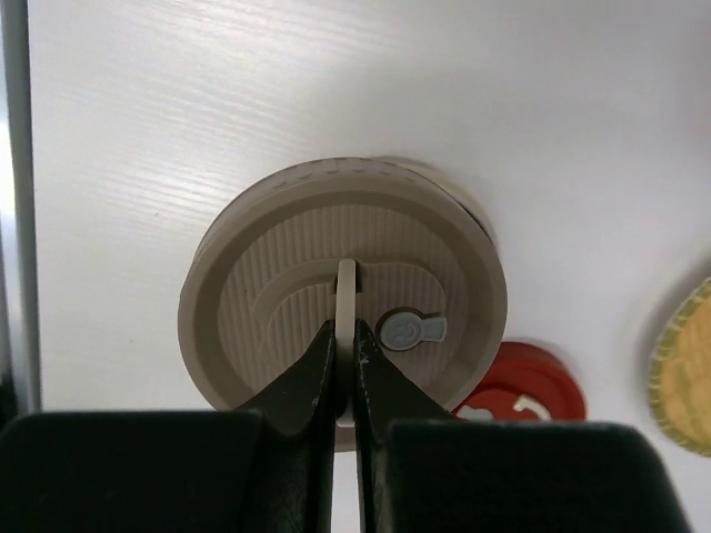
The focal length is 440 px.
Query: What's nearer the camera in this picture, the spot at (410, 361) or the spot at (463, 147)? Format: JSON
Result: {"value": "spot at (410, 361)"}
Query: What's nearer the camera in this picture, the spot at (269, 214) or the spot at (703, 274)? Format: JSON
Result: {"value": "spot at (269, 214)"}
Query: Tell me the distance between the spot at (269, 214) and the spot at (410, 361). Report lengths in inches. Format: JSON
Result: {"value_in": 3}
